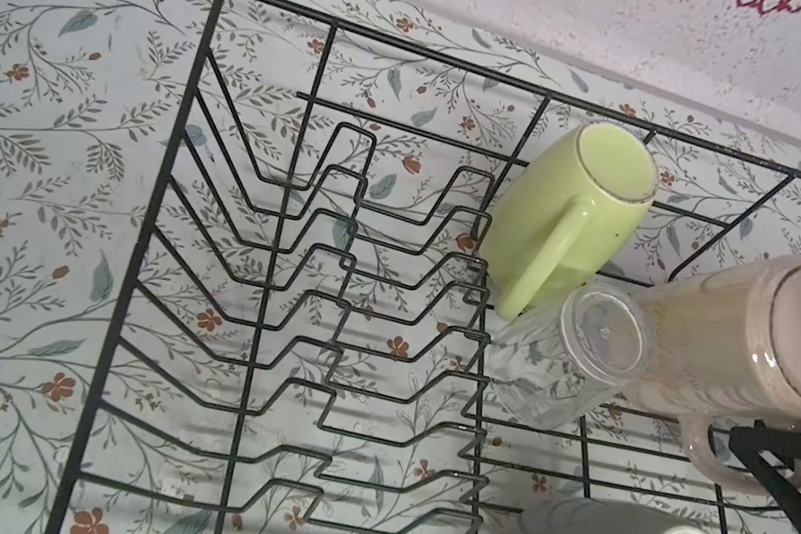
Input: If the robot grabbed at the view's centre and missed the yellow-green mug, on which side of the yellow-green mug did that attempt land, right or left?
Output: left
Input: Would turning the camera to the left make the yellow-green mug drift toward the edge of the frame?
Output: yes
